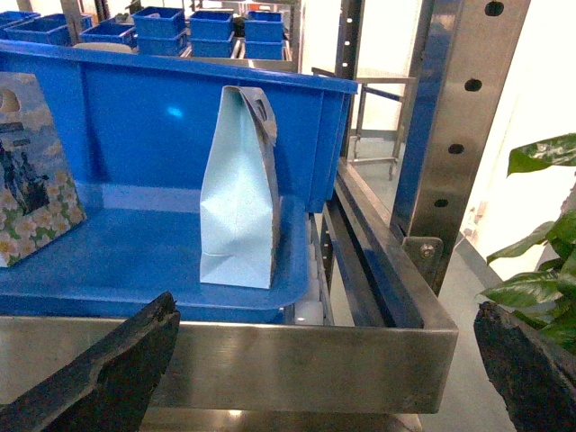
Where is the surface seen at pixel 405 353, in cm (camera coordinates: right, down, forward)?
(6.7, 8.0, 22.2)

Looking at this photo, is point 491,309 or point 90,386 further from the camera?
point 491,309

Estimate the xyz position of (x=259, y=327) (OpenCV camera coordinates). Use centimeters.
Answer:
(-2.2, 6.2, 21.7)

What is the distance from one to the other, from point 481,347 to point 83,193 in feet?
1.544

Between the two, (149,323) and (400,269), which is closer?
(149,323)

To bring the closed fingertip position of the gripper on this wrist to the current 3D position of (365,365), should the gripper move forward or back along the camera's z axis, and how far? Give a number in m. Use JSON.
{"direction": "forward", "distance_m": 0.122}

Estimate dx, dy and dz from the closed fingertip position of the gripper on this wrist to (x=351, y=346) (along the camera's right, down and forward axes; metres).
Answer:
(0.025, 0.052, 0.118)

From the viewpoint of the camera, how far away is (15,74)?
32.9 cm

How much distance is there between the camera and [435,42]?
0.904 ft

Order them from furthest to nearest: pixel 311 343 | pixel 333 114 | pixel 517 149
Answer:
pixel 517 149 → pixel 333 114 → pixel 311 343

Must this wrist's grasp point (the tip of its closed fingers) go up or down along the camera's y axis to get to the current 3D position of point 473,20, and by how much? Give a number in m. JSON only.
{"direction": "up", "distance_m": 0.161}

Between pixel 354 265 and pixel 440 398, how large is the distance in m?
0.179

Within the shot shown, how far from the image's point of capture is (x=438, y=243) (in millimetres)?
339

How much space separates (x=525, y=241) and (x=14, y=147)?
109.6cm

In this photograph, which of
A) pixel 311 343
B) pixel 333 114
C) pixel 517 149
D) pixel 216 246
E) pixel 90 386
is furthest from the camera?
pixel 517 149

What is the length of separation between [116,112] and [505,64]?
1.301 feet

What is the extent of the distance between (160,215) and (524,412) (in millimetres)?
402

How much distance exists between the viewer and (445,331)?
221 millimetres

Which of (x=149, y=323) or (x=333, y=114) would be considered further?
(x=333, y=114)

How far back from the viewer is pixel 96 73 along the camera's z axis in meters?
0.407

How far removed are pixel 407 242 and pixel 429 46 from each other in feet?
0.550

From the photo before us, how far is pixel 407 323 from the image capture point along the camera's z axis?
10.03 inches

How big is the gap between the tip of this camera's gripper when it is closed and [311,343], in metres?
0.128

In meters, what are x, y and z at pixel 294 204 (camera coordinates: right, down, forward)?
(-0.001, -0.022, 0.427)

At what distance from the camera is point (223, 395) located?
0.229 meters

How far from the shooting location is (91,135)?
43.3 cm

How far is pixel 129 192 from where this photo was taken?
0.442 meters
